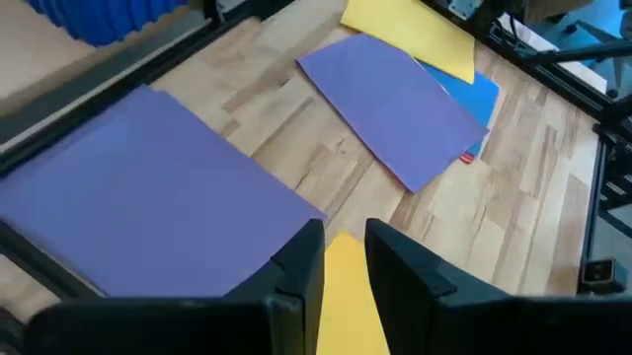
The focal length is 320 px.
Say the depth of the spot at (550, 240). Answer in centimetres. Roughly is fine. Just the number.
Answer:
55
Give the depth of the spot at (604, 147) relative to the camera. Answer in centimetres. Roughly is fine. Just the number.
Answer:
71
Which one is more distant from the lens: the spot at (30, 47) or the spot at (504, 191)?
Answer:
spot at (504, 191)
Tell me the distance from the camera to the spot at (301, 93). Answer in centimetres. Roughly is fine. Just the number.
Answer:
55
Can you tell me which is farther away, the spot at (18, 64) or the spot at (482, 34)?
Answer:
spot at (482, 34)
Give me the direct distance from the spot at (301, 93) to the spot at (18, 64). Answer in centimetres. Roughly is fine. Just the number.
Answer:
39
